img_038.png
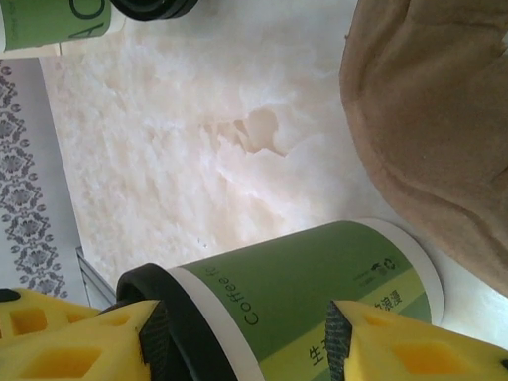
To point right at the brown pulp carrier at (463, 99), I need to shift 7.3 cm to the right and 3.8 cm up.
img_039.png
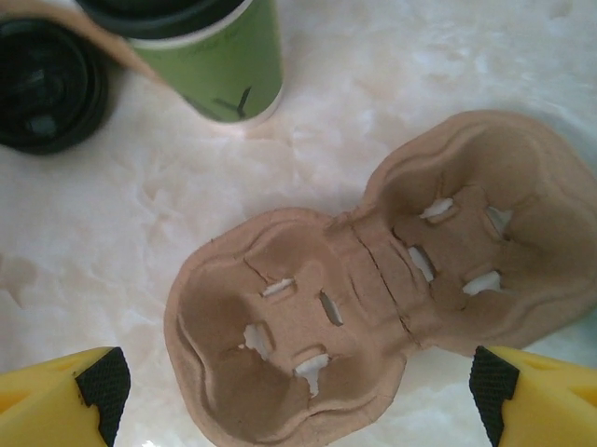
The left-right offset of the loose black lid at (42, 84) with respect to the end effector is 17.7 cm to the left.
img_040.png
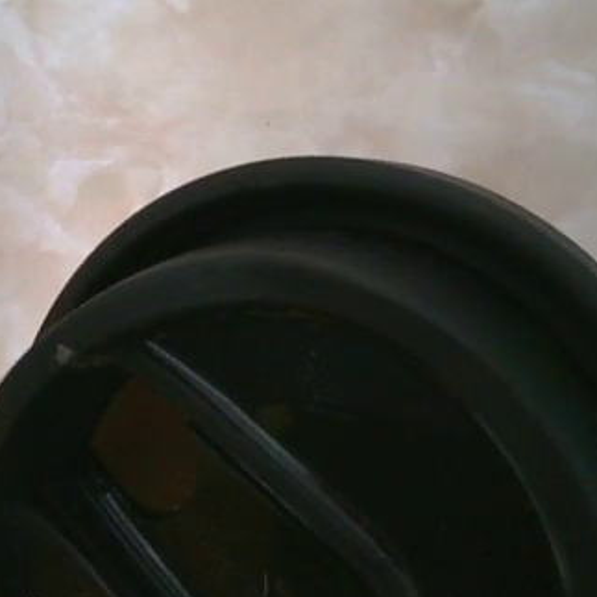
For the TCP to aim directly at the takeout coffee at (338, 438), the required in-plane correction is 0.4 cm to the left and 1.9 cm up.
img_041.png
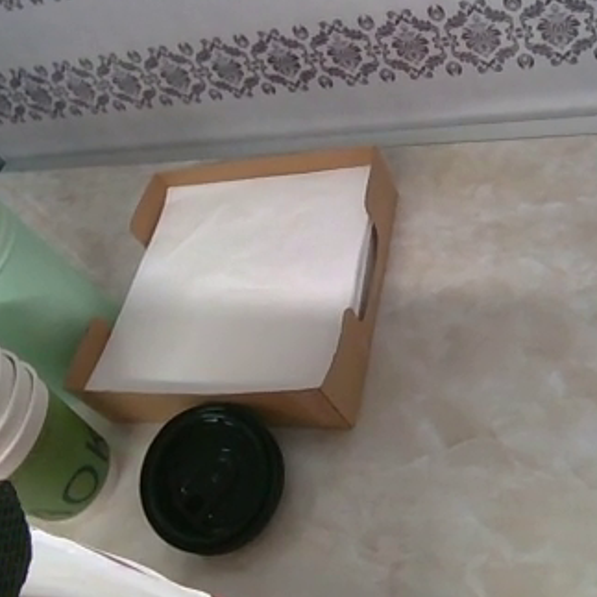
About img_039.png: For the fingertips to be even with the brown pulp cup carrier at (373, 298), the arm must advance 6.7 cm.
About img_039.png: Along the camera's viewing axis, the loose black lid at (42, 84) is 25.1 cm out.
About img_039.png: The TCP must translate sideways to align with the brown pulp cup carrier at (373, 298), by 3.4 cm to the right.
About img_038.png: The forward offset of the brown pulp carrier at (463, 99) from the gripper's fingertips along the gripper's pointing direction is 5.9 cm.
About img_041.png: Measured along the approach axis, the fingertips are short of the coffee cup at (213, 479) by 28.8 cm.
